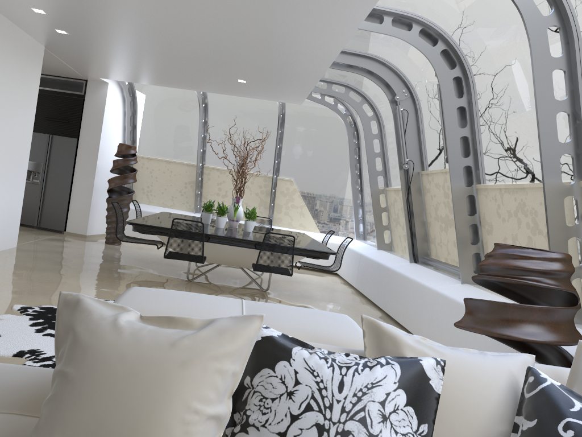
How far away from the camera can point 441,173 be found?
5842mm

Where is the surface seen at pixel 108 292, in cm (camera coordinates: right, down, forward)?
(-197, 80, 545)

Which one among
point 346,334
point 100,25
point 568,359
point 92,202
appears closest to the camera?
point 346,334

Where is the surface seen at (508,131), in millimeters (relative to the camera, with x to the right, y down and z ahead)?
(1926, -771, 4454)

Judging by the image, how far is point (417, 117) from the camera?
648 cm

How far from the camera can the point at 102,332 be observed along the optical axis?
1.29 metres

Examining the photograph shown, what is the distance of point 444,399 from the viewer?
139 cm

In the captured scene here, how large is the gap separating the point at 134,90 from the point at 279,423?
983 cm

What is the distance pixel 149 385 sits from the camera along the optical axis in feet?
3.85

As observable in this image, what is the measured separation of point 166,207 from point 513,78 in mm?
7908

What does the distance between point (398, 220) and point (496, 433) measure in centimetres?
644

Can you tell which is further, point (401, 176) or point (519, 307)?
point (401, 176)

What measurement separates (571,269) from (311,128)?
7.39 meters

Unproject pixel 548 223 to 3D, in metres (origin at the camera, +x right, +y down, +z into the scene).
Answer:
(1.81, 0.03, 3.55)

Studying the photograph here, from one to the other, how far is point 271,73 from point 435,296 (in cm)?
356

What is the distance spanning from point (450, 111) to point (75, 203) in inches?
282

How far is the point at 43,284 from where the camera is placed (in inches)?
209

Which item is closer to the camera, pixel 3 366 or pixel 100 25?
pixel 3 366

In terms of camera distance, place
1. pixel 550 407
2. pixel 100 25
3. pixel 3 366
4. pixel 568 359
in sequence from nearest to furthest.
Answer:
1. pixel 550 407
2. pixel 3 366
3. pixel 568 359
4. pixel 100 25

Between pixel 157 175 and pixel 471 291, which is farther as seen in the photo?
pixel 157 175

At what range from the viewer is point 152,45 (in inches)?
244

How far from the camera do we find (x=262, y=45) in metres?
5.49

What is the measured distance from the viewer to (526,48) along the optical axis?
158 inches
